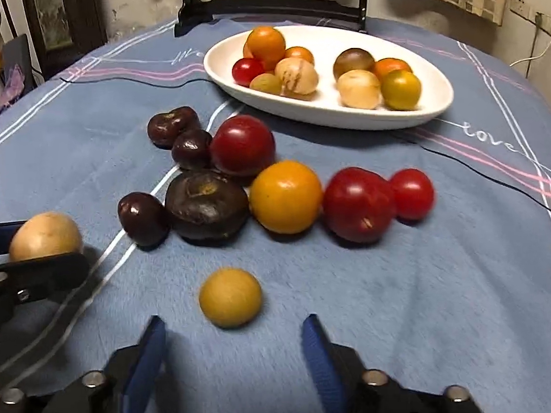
To pick up the small yellow round fruit seen at x=229, y=296, how wide is it across?
2.6 cm

Please determine how far apart the dark purple fruit seen at x=142, y=213 and the glossy red fruit seen at x=357, y=202 are.
10.8 cm

The dark purple fruit seen at x=142, y=213 — how wide is it in reality?
2.4 cm

For the small yellow round fruit seen at x=229, y=296 and the white plate seen at x=323, y=109, which is farther from the camera?
the white plate

I'd like to know the distance between the white plate seen at x=323, y=109 and the tan round fruit seen at x=51, y=233.
17.8 cm

Of the tan round fruit seen at x=51, y=233 and the dark purple fruit seen at x=142, y=213, which sits deeper in the scene?
the dark purple fruit

